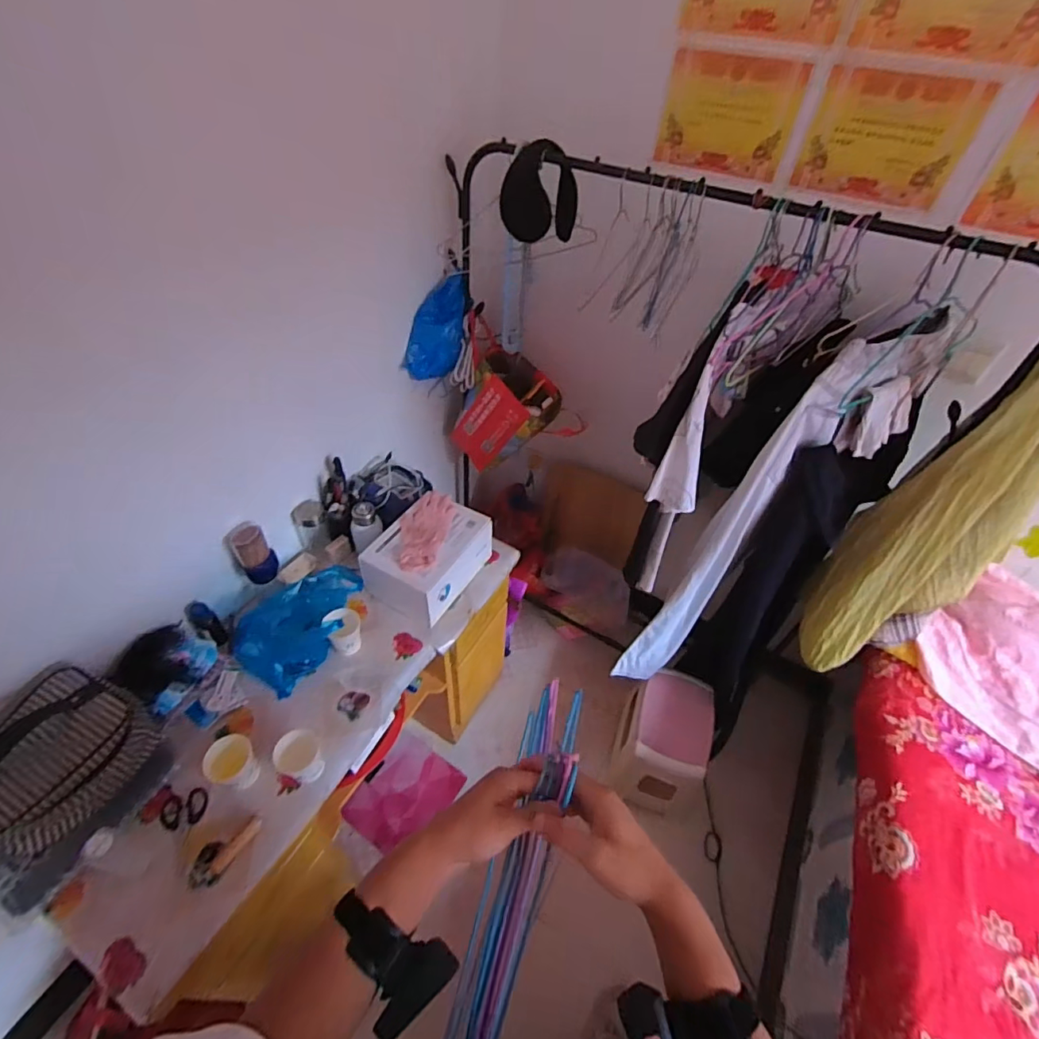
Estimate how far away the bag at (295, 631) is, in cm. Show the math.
Edge pixels: (348, 568), (248, 676)
True size ~ 30.1 cm
Apparent size = sqrt((348 - 248)**2 + (676 - 568)**2) = 147 px
Focal length ~ 510 px
Depth = focal length * true size / apparent size = 510 * 30.1 / 147 = 104.4 cm
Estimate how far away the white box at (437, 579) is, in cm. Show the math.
Edge pixels: (470, 508), (386, 606)
True size ~ 29.1 cm
Apparent size = sqrt((470 - 386)**2 + (606 - 508)**2) = 129 px
Depth = focal length * true size / apparent size = 510 * 29.1 / 129 = 115.0 cm
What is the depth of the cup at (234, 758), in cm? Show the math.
Edge pixels: (201, 764), (259, 764)
True size ~ 9.8 cm
Apparent size = 259 - 201 = 58 px
Depth = focal length * true size / apparent size = 510 * 9.8 / 58 = 86.2 cm
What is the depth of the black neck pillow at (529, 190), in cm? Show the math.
Edge pixels: (538, 139), (538, 242)
True size ~ 20.8 cm
Apparent size = 242 - 139 = 103 px
Depth = focal length * true size / apparent size = 510 * 20.8 / 103 = 103.0 cm
